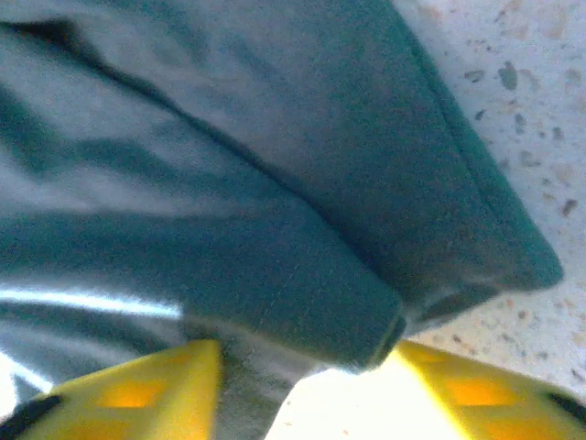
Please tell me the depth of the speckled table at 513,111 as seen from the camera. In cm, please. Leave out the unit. 6.8
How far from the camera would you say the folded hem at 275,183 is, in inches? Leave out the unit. 3.2
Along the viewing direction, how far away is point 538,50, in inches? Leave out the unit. 2.5
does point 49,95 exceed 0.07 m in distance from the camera yes
